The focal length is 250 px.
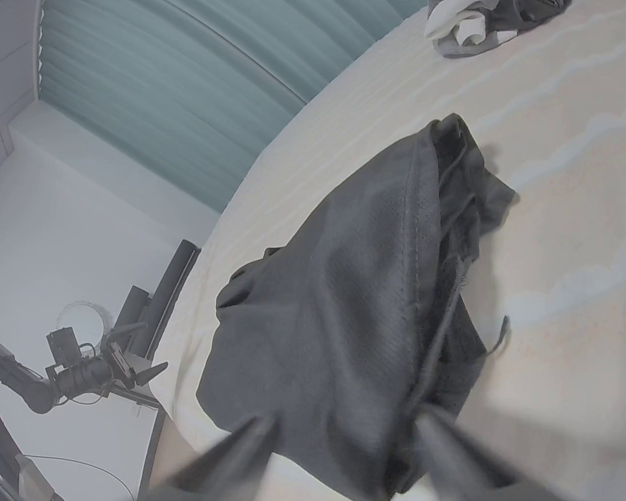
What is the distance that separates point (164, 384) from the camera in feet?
1.793

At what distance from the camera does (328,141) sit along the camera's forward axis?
0.458 m

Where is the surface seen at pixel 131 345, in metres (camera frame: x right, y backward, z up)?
(-1.652, -1.908, -0.797)

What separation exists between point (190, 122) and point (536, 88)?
226.4 cm

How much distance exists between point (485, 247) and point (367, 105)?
390mm

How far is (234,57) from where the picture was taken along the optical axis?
4.574 ft

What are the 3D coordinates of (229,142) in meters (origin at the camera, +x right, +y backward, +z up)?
(-0.681, -1.961, 0.879)

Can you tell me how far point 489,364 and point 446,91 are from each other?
27.7 centimetres

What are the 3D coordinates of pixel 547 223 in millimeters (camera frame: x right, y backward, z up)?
(112, -92, 16)

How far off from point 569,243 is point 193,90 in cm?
217.8

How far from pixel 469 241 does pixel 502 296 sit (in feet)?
0.146

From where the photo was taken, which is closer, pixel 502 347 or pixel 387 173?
pixel 502 347

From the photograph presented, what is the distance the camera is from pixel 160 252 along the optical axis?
7.522ft

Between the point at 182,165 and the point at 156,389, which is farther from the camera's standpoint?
the point at 182,165

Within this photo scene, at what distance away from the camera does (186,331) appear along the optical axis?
0.594 m

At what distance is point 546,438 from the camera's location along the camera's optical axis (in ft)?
0.164

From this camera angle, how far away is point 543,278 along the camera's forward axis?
8.3 centimetres

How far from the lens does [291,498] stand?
0.376 feet

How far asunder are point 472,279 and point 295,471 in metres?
0.158

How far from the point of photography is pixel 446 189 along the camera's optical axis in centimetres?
14.1

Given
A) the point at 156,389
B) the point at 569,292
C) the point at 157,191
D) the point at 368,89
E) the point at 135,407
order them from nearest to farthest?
the point at 569,292 → the point at 368,89 → the point at 156,389 → the point at 135,407 → the point at 157,191

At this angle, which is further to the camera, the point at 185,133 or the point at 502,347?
the point at 185,133

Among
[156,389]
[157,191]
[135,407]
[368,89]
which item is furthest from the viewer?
[157,191]
